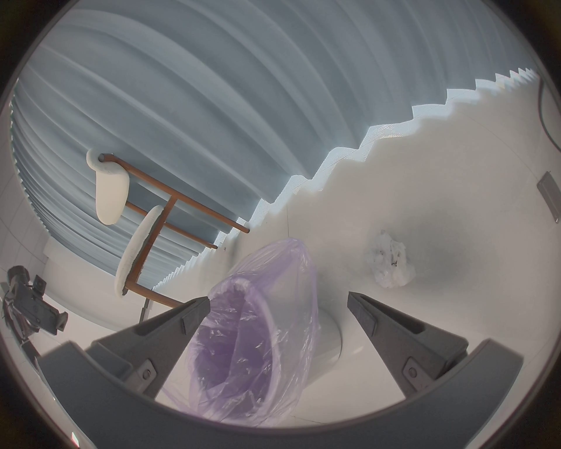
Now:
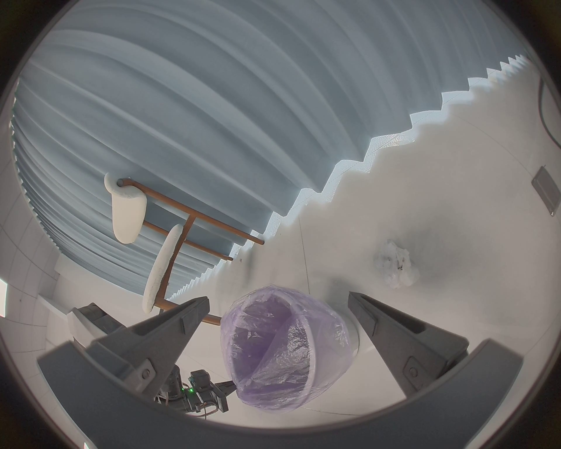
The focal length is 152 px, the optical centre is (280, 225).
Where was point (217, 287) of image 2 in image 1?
[200, 275]
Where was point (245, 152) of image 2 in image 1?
[233, 131]
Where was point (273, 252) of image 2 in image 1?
[257, 241]
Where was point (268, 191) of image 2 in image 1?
[255, 175]
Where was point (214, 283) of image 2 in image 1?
[197, 272]
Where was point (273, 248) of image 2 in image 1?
[257, 237]
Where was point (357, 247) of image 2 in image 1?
[346, 239]
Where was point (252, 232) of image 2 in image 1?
[237, 220]
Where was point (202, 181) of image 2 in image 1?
[187, 161]
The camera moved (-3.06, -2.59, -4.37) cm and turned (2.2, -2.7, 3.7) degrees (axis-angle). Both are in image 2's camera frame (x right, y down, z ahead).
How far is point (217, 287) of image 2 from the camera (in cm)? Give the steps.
Match in image 1: (200, 275)
Lens distortion: too large to triangulate
Estimated depth ≈ 101.7 cm
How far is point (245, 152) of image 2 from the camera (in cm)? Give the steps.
Match in image 1: (233, 131)
Lens distortion: too large to triangulate
Estimated depth ≈ 54.8 cm
